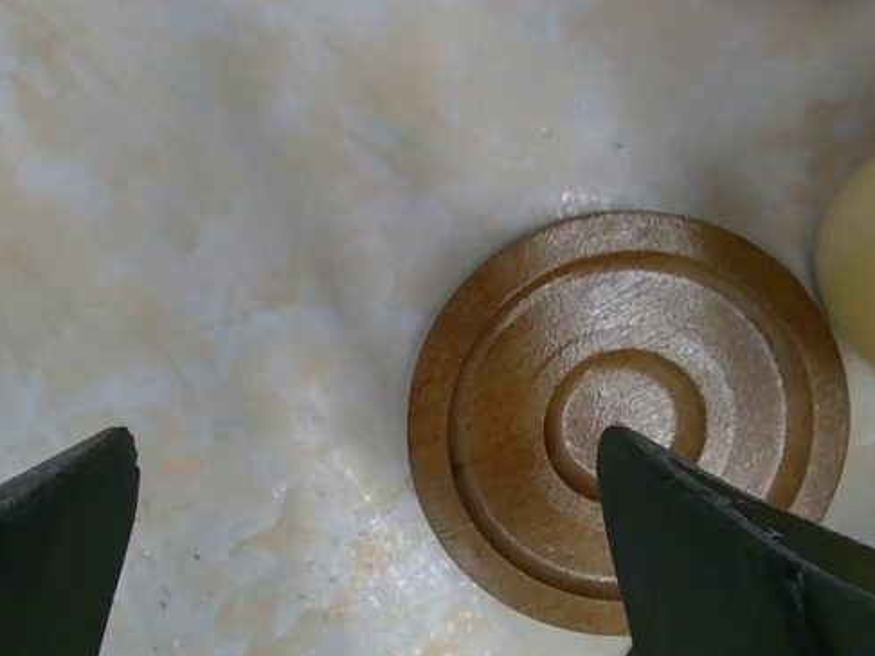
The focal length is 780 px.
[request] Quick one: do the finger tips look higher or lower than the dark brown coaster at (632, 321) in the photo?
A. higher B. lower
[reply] B. lower
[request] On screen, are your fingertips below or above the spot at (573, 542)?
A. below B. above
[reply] B. above
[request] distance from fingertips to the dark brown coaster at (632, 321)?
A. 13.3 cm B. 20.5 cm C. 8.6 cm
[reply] C. 8.6 cm
